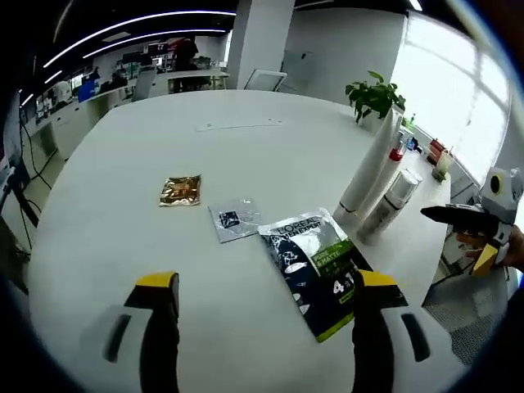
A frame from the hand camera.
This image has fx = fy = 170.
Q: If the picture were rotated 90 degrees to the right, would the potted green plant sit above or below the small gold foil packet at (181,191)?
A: Below.
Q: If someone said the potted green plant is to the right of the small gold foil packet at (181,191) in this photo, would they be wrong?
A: No.
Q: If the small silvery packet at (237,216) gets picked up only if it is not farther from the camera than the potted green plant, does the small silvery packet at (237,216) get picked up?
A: Yes.
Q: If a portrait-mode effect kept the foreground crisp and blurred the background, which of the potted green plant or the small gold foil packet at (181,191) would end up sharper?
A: The small gold foil packet.
